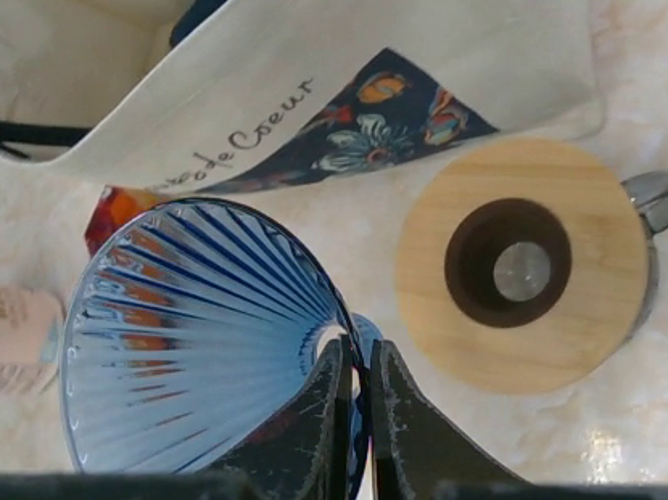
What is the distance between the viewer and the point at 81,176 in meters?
0.295

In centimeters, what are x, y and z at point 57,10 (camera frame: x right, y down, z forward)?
(-18.3, -15.9, 43.5)

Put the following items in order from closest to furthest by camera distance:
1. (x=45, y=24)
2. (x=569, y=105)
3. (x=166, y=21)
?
(x=569, y=105) < (x=45, y=24) < (x=166, y=21)

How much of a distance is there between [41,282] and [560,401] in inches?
22.32

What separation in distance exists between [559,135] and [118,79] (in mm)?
313

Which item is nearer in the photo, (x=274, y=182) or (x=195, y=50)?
(x=195, y=50)

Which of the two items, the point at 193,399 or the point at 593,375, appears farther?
the point at 593,375

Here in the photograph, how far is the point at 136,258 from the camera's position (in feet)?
0.567

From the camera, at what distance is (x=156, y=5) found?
1.516 ft

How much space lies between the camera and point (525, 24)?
0.954 feet

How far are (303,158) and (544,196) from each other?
0.143 meters

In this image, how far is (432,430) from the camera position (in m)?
0.090

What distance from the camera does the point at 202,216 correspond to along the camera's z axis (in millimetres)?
168

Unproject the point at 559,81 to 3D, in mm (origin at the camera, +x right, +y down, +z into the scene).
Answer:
(125, -94, 343)

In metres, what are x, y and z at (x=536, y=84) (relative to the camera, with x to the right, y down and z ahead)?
(0.112, -0.091, 0.343)

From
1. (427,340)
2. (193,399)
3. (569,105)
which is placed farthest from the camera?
(569,105)

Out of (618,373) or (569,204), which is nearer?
(569,204)

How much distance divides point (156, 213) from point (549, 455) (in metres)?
0.289

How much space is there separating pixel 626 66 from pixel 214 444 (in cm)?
33.5

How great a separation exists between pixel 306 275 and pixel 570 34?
303 mm

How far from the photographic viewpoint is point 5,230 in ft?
2.510

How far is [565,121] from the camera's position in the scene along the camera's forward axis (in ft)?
1.270

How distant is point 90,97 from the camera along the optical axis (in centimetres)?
44.7
